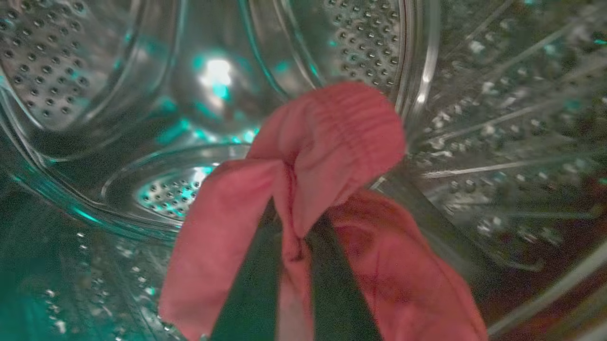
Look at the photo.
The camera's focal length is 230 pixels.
**Question:** Distance of the spot at pixel (40, 150) from the lens (centimetres)? Tell me briefly.
**Answer:** The spot at pixel (40, 150) sits 21.3 cm from the camera.

